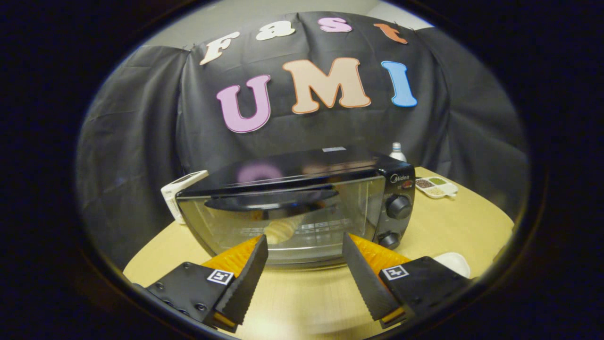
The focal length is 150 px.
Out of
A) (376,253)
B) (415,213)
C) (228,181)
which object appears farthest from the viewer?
(415,213)

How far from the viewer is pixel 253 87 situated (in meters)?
0.599

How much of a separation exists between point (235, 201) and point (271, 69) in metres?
0.738

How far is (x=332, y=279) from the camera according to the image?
0.686 ft

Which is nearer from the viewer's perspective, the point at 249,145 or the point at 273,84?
the point at 273,84

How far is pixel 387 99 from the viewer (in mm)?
565

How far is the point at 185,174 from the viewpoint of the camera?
783 mm

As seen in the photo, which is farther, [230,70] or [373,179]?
[230,70]

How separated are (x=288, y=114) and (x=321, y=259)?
2.109ft

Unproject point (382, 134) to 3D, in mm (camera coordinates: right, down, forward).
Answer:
(363, -225, 638)

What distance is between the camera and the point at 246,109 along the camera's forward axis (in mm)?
653

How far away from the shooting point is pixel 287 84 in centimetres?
58.2

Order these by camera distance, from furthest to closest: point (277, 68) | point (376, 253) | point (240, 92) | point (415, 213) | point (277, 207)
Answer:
point (240, 92)
point (277, 68)
point (415, 213)
point (277, 207)
point (376, 253)

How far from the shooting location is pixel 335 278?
0.211m

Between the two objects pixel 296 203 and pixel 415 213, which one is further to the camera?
pixel 415 213

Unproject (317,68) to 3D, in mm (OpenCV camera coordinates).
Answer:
(55, -559, 536)

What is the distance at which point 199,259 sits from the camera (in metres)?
0.259

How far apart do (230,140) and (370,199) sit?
75.4cm

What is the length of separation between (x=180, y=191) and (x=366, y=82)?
792mm

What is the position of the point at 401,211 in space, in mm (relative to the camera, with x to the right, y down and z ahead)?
(123, 52, 167)

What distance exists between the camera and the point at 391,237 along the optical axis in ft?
0.651

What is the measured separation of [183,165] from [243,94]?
635 millimetres

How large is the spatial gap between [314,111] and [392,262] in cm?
67.6
